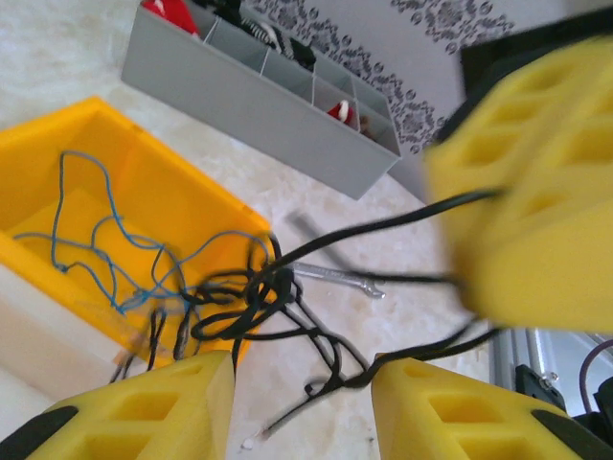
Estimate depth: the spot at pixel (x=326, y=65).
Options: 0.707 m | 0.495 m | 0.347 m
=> 0.495 m
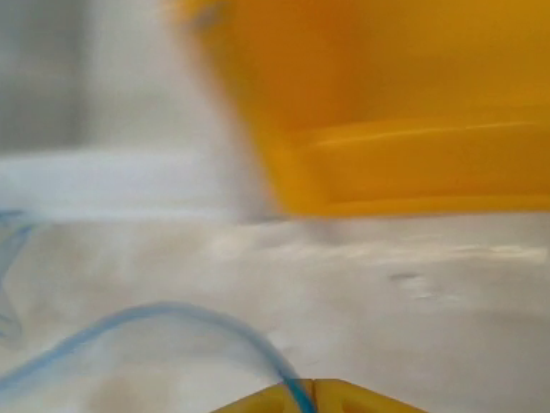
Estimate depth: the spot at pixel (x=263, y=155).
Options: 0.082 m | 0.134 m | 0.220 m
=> 0.134 m
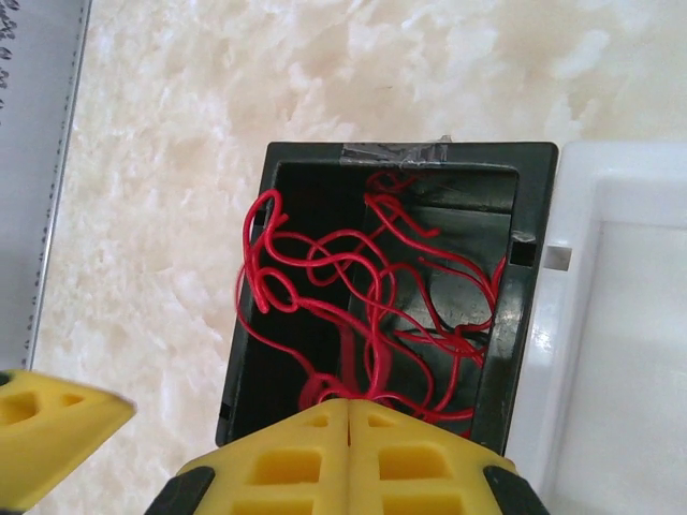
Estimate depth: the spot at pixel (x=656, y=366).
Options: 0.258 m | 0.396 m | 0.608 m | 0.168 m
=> 0.168 m
